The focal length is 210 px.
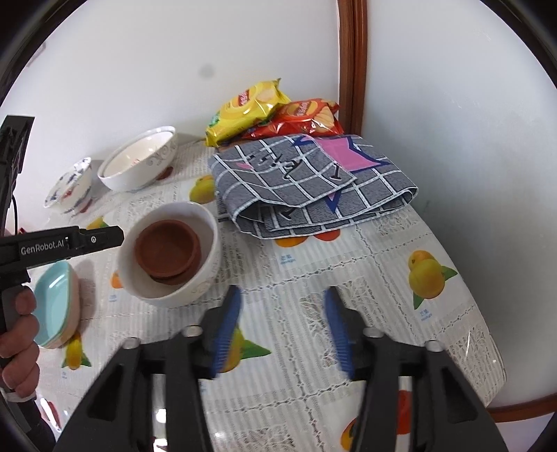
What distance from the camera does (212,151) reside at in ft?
1.36

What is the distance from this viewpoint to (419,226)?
0.26 metres

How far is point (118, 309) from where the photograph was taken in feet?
0.67

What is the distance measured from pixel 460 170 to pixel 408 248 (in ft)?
0.66

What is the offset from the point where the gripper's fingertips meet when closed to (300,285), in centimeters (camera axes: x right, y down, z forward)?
(1.7, 1.5, 9.2)

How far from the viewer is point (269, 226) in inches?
9.50

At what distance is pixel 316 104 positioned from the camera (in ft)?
1.17

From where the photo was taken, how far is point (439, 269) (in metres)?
0.21

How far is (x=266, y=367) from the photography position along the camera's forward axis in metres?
0.17

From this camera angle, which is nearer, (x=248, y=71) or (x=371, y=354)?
(x=371, y=354)

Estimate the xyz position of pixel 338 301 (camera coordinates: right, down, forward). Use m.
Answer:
(0.026, 0.031, 0.097)

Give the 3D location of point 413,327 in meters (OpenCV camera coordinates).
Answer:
(0.135, 0.093, 0.179)

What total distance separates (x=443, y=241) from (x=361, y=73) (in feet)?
1.44

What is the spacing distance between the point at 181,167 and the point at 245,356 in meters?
0.37

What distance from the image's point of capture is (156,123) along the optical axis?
407 mm

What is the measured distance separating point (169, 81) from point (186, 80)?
0.04 meters

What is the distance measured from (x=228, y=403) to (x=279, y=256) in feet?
0.55

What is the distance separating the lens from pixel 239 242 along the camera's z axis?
26.0 centimetres

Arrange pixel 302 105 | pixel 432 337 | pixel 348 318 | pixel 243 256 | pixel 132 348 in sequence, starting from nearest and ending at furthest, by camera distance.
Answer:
pixel 132 348, pixel 348 318, pixel 432 337, pixel 243 256, pixel 302 105

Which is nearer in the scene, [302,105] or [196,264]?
[196,264]

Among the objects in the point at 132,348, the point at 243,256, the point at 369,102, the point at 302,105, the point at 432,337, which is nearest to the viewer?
the point at 132,348

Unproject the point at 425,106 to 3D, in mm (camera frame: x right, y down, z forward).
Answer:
(270, -248, 284)

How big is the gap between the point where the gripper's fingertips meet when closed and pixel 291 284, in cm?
9.5

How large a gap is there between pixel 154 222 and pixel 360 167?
0.28 m

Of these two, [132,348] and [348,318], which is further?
[348,318]

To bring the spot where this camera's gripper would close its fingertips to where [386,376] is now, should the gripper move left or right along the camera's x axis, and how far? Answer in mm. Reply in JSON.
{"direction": "right", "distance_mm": 31}

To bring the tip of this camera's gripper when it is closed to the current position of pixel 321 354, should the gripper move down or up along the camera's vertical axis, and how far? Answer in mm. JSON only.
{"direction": "down", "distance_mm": 72}
